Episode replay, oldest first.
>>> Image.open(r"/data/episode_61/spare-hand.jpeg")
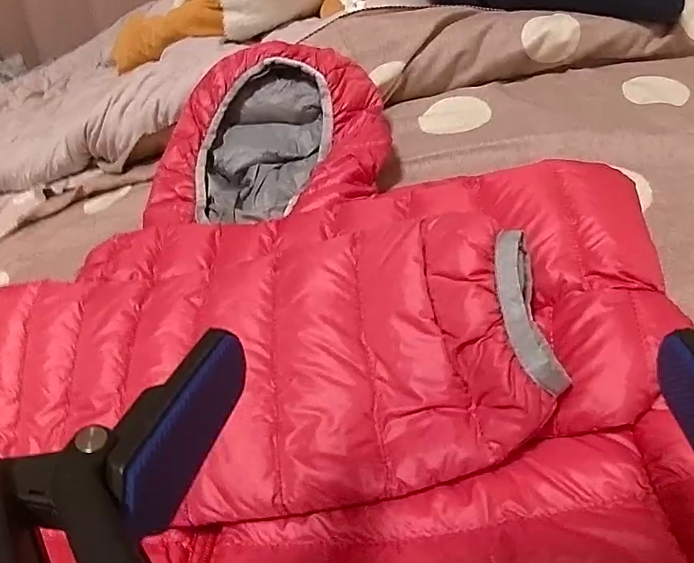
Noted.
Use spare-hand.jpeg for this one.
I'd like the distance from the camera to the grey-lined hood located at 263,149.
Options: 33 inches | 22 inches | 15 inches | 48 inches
15 inches
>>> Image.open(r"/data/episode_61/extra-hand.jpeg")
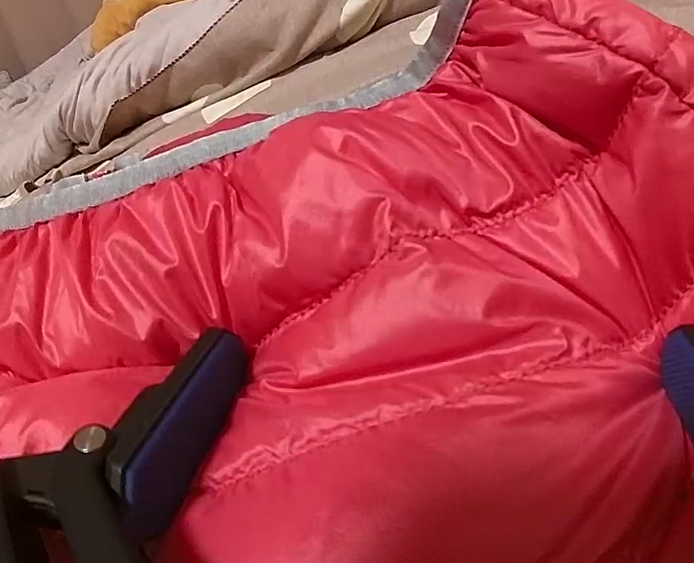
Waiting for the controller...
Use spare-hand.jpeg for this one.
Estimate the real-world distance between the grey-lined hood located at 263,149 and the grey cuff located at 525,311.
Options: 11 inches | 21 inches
11 inches
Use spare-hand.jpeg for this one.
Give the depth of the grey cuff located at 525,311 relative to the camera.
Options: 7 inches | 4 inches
7 inches
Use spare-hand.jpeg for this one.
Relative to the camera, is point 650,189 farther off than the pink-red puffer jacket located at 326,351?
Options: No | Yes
Yes
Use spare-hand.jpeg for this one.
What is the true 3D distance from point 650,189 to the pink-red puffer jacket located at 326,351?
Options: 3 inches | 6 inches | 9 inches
9 inches
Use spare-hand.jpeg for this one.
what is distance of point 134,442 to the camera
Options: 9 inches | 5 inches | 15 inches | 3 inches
3 inches
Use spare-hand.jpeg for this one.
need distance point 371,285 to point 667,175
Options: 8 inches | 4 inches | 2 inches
8 inches
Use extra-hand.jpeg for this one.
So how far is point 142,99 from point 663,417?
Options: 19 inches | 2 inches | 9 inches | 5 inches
19 inches
